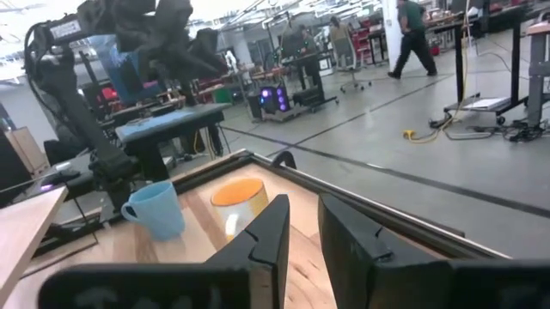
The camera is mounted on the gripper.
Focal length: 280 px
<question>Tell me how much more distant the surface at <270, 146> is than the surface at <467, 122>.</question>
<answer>Estimated 986 millimetres.</answer>
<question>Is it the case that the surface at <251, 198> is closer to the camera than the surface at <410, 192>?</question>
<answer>yes</answer>
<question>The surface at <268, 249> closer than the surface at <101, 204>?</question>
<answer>yes</answer>
